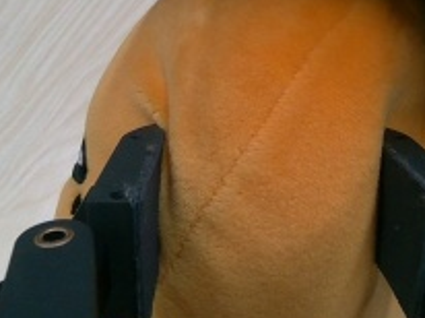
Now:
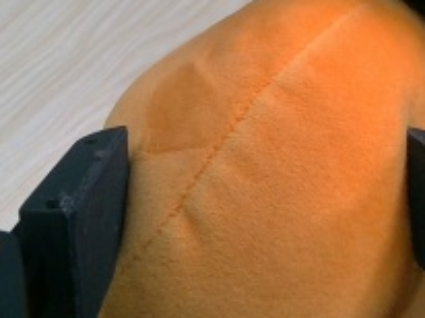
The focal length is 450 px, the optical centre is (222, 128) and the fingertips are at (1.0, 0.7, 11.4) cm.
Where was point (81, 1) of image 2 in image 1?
[20, 46]
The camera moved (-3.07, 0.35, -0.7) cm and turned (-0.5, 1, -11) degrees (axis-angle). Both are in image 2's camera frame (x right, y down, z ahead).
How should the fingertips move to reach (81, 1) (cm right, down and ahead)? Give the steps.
In image 1: (20, 46)
Lens distortion: small
Corrected for the turn = (20, 46) rotated by (0.5, -1, 11) degrees = (30, 3)
Shift in x = 30 - 81 = -51 px
Pixels from centre = 30 - 222 = -192 px
Depth = (focal length * move right - pixels from centre * move ahead) / shift = (450 * (-3.07) - (-192) * (-0.7)) / (-51) = (-1381.5 - 134.4) / (-51) = -1515.9 / (-51) = 29.7 cm
Right of the camera = (x - centre x) * depth / focal length = (81 - 222) * 29.7 / 450 = -9.3 cm
Down from the camera = (y - centre y) * depth / focal length = (1 - 128) * 29.7 / 450 = -8.4 cm
From the fingertips = (right, down, depth) - fingertips = (-9.3, -8.4, 29.7) - (1.0, 0.7, 11.4) = (-10.3, -9.1, 18.3) cm
If I closed now, would that point be between the fingertips? no
